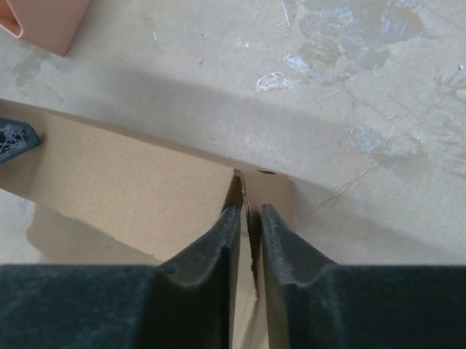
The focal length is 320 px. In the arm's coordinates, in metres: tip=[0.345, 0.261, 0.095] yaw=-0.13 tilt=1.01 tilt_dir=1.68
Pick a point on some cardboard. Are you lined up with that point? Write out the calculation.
Cardboard: at (131, 192)
Going straight down, the gripper lands at: (249, 210)
Offset right in the image ≈ -0.056 m
Offset up in the image ≈ 0.008 m
Image right, in the arm's axes = (cos(yaw), sin(yaw)) = (cos(-0.13), sin(-0.13)) = (0.992, -0.130)
Image up, in the arm's axes = (-sin(yaw), cos(yaw)) = (0.130, 0.992)
Move = offset right × image right + offset up × image up = -0.056 × (0.992, -0.130) + 0.008 × (0.130, 0.992) = (-0.055, 0.015) m
New position = tip + move = (0.345, 0.261) + (-0.055, 0.015) = (0.290, 0.276) m
Distance to move = √((-0.055)² + 0.015²) = 0.057 m
Lined up (within 0.02 m)? 0.057 ≥ 0.02, so no
